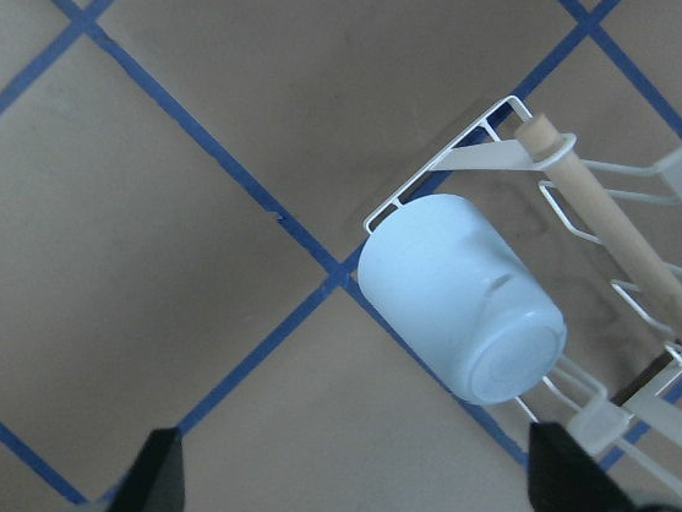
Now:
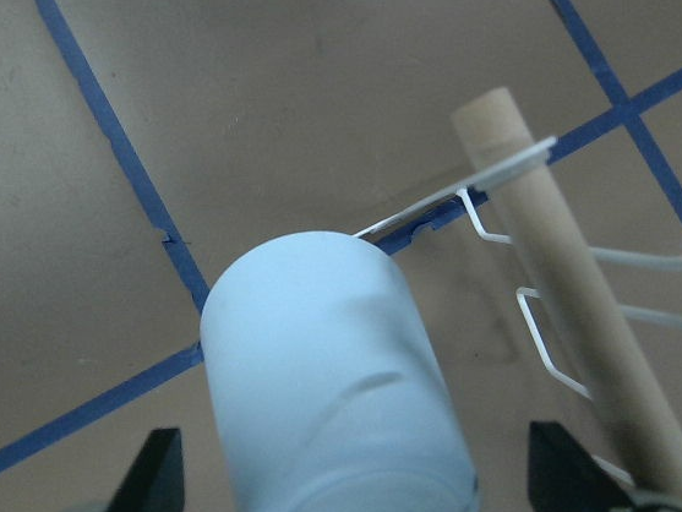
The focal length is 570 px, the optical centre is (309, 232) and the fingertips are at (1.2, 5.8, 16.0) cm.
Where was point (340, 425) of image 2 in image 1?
[490, 310]
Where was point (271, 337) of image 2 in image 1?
[426, 274]
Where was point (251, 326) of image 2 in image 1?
[409, 271]
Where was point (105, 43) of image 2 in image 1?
[188, 85]
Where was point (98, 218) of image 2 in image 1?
[226, 217]
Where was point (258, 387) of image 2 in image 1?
[431, 304]
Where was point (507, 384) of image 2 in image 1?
[544, 248]
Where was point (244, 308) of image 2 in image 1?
[397, 259]
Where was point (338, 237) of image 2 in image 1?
[437, 200]
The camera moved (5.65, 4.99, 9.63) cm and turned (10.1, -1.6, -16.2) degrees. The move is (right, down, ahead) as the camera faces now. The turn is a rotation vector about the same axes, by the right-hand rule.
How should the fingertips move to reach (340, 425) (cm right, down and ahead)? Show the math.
In image 1: (490, 310)
Lens distortion: small
Without the rotation = (490, 310) rotated by (-10.1, 1.6, 16.2) degrees = (471, 470)
Shift in x = 471 - 340 = 131 px
Pixels from centre = 471 - 309 = 162 px
Depth = (focal length * move right - pixels from centre * move ahead) / shift = (570 * 5.65 - 162 * 9.63) / 131 = (3220.5 - 1560.06) / 131 = 1660.44 / 131 = 12.7 cm
Right of the camera = (x - centre x) * depth / focal length = (340 - 309) * 12.7 / 570 = 0.7 cm
Down from the camera = (y - centre y) * depth / focal length = (425 - 232) * 12.7 / 570 = 4.3 cm
Offset = (right, down, depth) - fingertips = (0.7, 4.3, 12.7) - (1.2, 5.8, 16.0) = (-0.5, -1.5, -3.3) cm
Between the fingers? no
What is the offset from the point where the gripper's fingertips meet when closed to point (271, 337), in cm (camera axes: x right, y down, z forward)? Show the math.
In image 1: (426, 274)
Lens distortion: small
Without the rotation = (426, 274) rotated by (-10.1, 1.6, 16.2) degrees = (415, 412)
Shift in x = 415 - 271 = 144 px
Pixels from centre = 415 - 309 = 106 px
Depth = (focal length * move right - pixels from centre * move ahead) / shift = (570 * 5.65 - 106 * 9.63) / 144 = (3220.5 - 1020.78) / 144 = 2199.72 / 144 = 15.3 cm
Right of the camera = (x - centre x) * depth / focal length = (271 - 309) * 15.3 / 570 = -1.0 cm
Down from the camera = (y - centre y) * depth / focal length = (337 - 232) * 15.3 / 570 = 2.8 cm
Offset = (right, down, depth) - fingertips = (-1.0, 2.8, 15.3) - (1.2, 5.8, 16.0) = (-2.2, -3.0, -0.7) cm
Between the fingers? no
